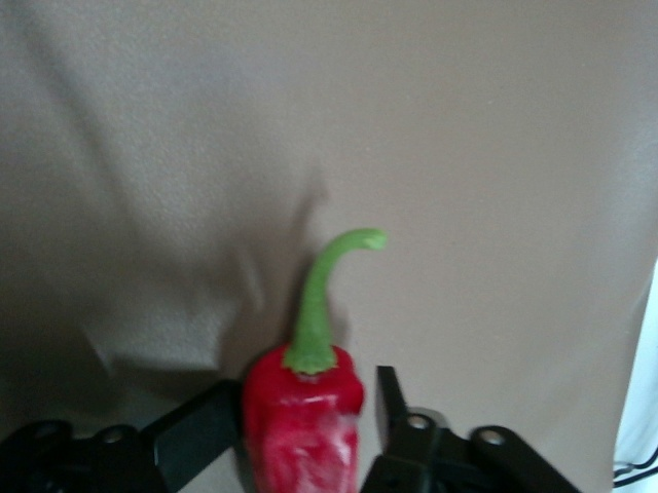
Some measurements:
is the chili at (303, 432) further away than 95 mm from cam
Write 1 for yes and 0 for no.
1
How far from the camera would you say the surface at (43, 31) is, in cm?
About 8.4 cm.
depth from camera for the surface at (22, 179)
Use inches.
About 3.5 in.
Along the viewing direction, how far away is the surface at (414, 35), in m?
About 0.133 m.
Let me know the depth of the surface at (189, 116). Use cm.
About 10.5 cm.
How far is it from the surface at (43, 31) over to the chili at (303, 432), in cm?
About 12.5 cm.
